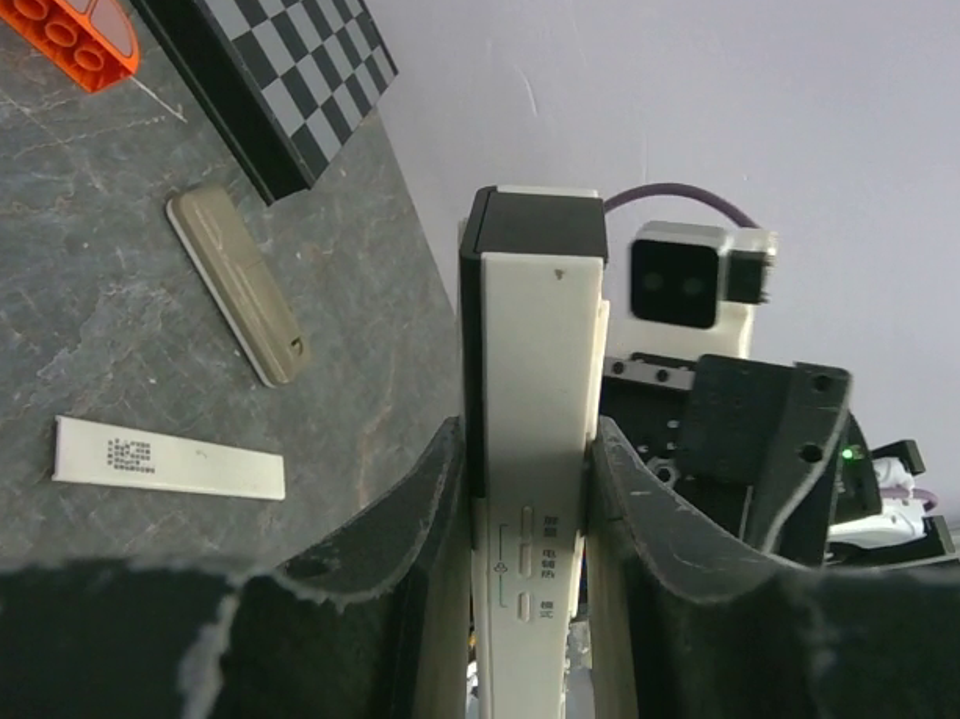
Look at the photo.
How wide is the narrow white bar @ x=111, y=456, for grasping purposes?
~0.027 metres.

